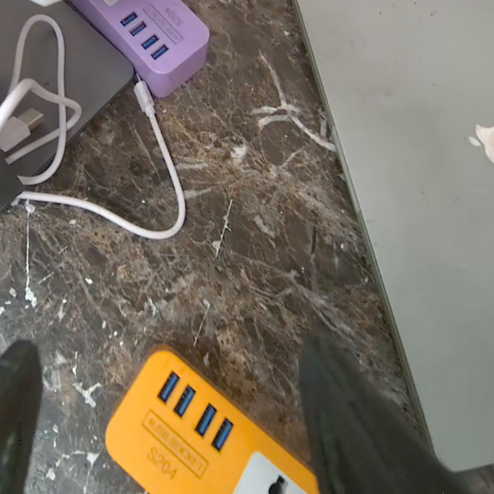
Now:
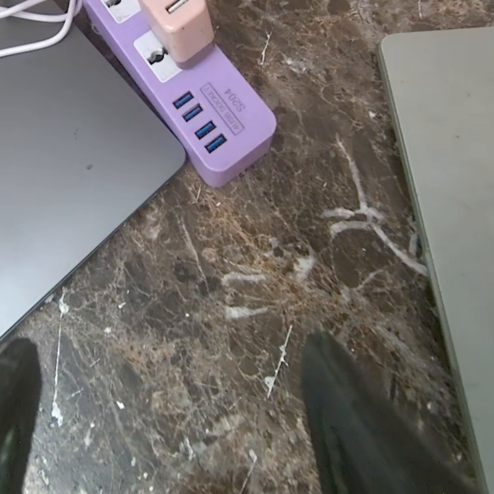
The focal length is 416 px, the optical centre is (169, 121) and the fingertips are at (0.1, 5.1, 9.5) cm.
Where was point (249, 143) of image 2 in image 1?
[188, 50]
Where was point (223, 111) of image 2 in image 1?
[164, 26]
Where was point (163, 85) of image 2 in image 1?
[110, 8]
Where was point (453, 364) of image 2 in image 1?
[357, 209]
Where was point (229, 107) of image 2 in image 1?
[169, 23]
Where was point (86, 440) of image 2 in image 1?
[59, 314]
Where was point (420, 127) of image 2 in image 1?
[324, 35]
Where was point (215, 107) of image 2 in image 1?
[157, 23]
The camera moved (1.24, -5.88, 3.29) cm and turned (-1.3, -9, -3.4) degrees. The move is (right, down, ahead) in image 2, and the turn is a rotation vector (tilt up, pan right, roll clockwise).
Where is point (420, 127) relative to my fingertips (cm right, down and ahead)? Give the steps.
In image 1: (324, 35)
Lens distortion: small, but non-square pixels can throw off triangulation
Estimated depth ≈ 24.5 cm
Right of the camera = (x - centre x) · depth / focal length = (420 - 169) · 24.5 / 416 = 14.8 cm
Down from the camera = (y - centre y) · depth / focal length = (127 - 121) · 24.5 / 416 = 0.4 cm
Offset = (right, down, depth) - fingertips = (14.8, 0.4, 24.5) - (0.1, 5.1, 9.5) = (14.7, -4.7, 15.0) cm
Between the fingers? no
